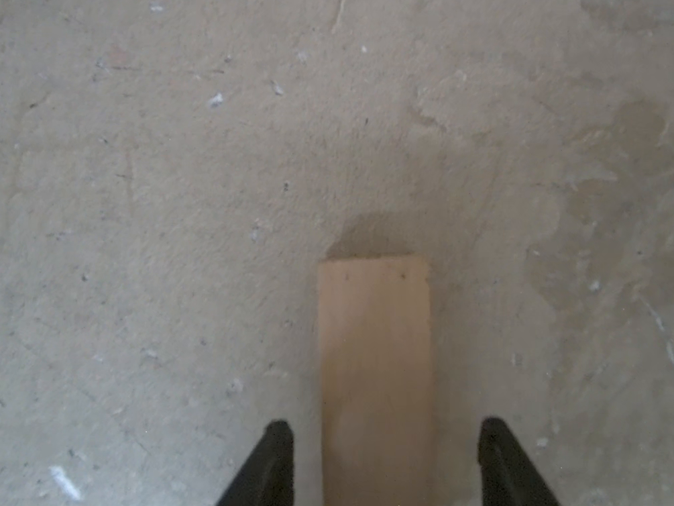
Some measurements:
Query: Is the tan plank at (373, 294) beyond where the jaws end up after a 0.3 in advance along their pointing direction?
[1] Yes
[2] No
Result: 1
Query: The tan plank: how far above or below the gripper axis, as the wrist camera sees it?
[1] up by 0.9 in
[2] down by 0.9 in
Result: 1
